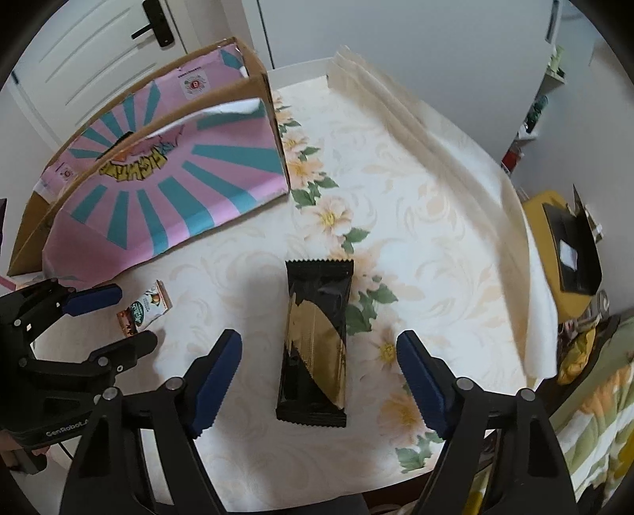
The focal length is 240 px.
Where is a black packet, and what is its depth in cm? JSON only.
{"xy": [311, 397], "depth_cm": 12.3}
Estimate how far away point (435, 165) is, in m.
0.169
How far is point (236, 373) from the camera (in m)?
0.137
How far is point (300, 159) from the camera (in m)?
0.199
